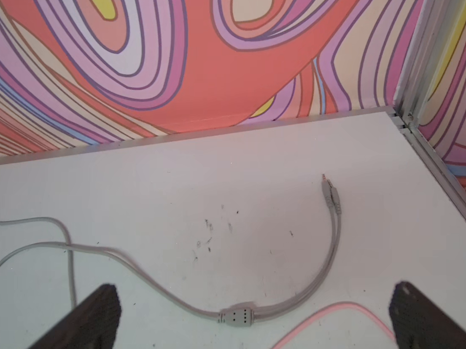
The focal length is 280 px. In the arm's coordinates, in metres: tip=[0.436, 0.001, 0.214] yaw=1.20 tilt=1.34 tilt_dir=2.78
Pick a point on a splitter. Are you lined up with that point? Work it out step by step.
Splitter: pixel (238, 316)
Where the gripper would land if lowered vertically: below the picture
Offset right in the picture ≈ -0.025 m
Offset up in the picture ≈ 0.064 m
Picture right, in the arm's axes = (cos(yaw), sin(yaw)) = (cos(1.20), sin(1.20)) = (0.362, 0.932)
Picture up, in the arm's axes = (-sin(yaw), cos(yaw)) = (-0.932, 0.362)
Move = offset right · picture right + offset up · picture up = -0.025 · (0.362, 0.932) + 0.064 · (-0.932, 0.362) = (-0.069, 0.000) m
Goal = tip + move = (0.436, 0.001) + (-0.069, 0.000) = (0.367, 0.001) m
Length of the move = √((-0.069)² + 0.000²) = 0.069 m
Lined up (within 0.02 m)? 0.069 ≥ 0.02, so no
